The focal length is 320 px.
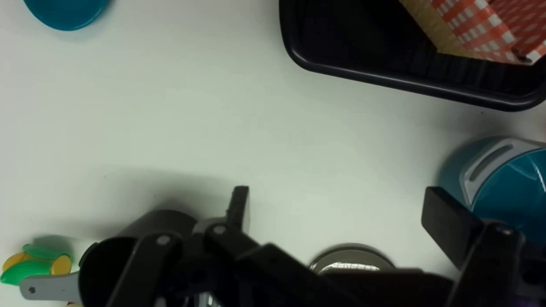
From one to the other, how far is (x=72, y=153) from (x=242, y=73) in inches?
8.30

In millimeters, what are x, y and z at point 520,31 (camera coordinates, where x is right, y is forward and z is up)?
(141, 186, 70)

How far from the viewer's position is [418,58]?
30.3 cm

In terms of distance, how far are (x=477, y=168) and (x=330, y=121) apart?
134mm

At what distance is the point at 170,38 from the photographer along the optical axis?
0.325 m

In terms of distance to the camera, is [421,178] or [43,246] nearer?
[421,178]

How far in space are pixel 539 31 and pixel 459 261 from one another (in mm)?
133

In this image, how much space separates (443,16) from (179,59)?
0.237 metres

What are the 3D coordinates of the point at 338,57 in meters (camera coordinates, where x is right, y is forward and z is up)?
(0.063, 0.310, 0.092)

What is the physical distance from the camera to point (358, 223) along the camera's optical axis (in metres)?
0.348

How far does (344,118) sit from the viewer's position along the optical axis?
32.7 centimetres

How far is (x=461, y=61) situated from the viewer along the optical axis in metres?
0.297

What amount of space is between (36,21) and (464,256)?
16.45 inches

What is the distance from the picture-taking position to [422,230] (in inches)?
13.52

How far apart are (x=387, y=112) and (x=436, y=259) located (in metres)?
0.170

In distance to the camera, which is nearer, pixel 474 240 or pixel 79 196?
pixel 474 240

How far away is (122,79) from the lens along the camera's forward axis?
0.337 m

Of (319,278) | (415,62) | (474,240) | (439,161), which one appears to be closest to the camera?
(319,278)

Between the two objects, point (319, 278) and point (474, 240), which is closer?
point (319, 278)

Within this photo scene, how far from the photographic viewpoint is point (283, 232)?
358 mm

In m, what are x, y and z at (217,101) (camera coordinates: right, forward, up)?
(-0.058, 0.334, 0.053)

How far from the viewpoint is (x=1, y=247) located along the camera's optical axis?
0.393 m

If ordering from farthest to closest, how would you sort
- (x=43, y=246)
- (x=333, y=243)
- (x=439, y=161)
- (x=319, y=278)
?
(x=43, y=246) → (x=333, y=243) → (x=439, y=161) → (x=319, y=278)
